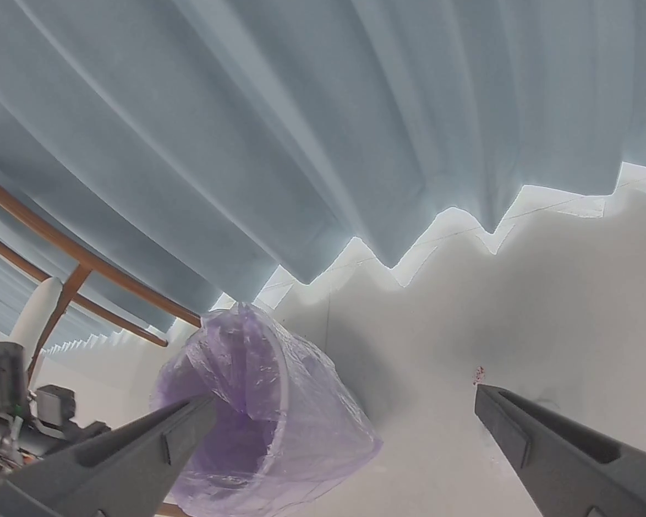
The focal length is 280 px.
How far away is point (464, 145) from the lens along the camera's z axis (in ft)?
1.262

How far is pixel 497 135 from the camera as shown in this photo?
0.351m

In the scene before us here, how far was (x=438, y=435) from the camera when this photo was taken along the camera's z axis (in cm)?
34.6

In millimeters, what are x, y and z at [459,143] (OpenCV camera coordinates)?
(207, -176, 389)

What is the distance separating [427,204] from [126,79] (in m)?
0.536

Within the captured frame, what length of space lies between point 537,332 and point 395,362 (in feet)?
0.743

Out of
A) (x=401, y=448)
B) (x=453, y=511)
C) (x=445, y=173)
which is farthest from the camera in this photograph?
(x=445, y=173)

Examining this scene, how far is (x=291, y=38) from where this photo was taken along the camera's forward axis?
29.6cm

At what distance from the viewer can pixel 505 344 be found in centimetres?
35.6

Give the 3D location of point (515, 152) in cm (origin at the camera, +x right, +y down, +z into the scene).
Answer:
(30.8, -17.3, 38.5)

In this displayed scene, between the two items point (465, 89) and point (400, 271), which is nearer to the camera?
point (465, 89)

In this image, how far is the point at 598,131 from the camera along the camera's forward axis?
0.291 m

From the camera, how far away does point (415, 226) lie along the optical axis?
20.65 inches

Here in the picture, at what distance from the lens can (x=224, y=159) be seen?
0.431 meters

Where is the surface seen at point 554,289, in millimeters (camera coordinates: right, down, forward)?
(355, 49, 355)

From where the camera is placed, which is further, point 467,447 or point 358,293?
point 358,293

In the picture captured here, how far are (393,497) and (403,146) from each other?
0.532 meters

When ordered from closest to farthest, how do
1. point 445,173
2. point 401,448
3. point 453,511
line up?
point 453,511 → point 401,448 → point 445,173

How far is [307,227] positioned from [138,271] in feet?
1.192

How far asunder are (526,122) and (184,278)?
712 millimetres

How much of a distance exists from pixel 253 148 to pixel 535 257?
499mm

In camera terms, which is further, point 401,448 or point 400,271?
point 400,271

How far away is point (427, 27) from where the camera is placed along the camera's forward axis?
264mm
